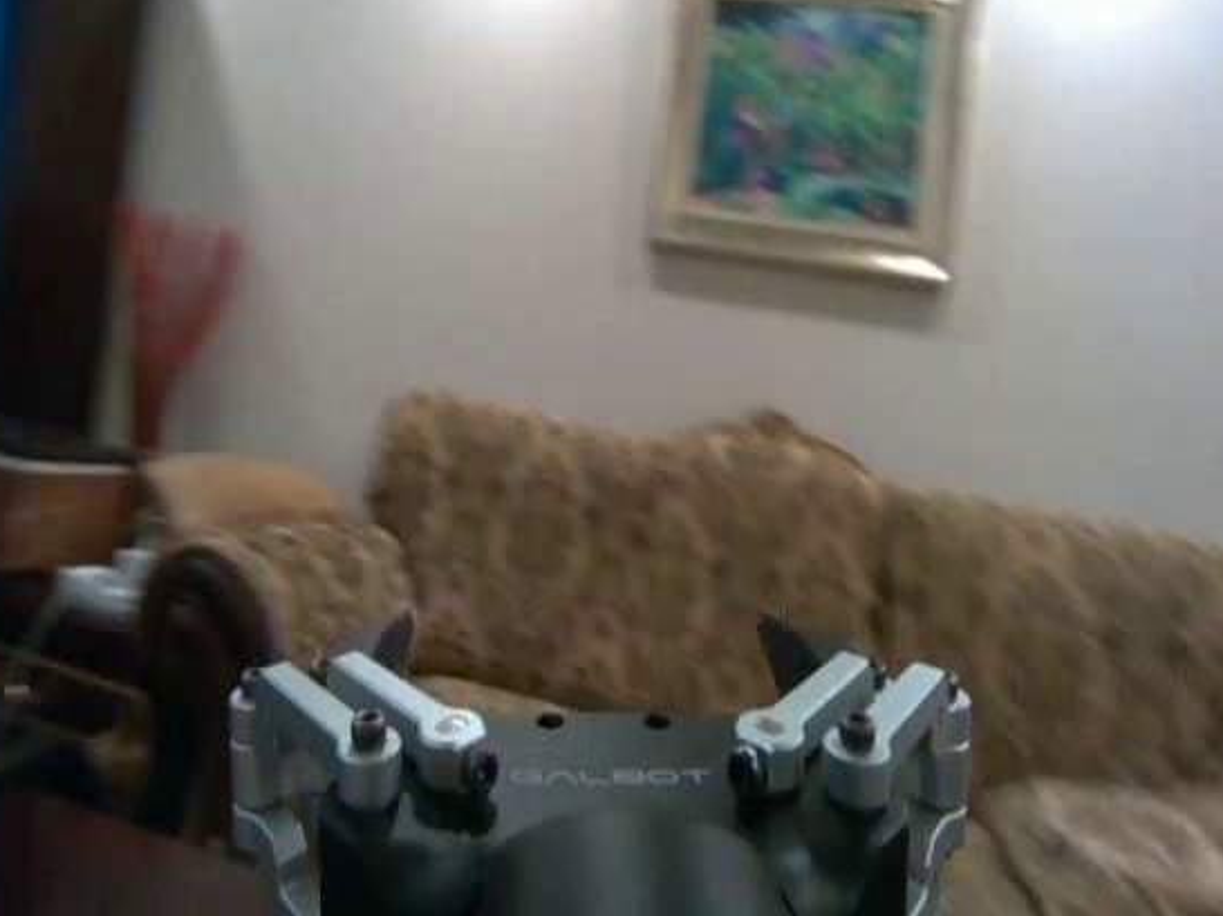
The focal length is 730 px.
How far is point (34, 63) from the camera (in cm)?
216.8
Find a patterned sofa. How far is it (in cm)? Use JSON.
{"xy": [722, 538], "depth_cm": 171.3}
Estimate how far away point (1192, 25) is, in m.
1.844
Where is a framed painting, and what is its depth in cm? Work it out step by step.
Location: (816, 115)
Opposite edges: (671, 93), (962, 128)
Size in pixels = sqrt((962 - 671)^2 + (128 - 93)^2) = 293 px
Actual size: about 77.7 cm
Distance from the camera = focal length * actual size / size in pixels = 730 * 77.7 / 293 = 193.6 cm
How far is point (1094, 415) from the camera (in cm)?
183.7
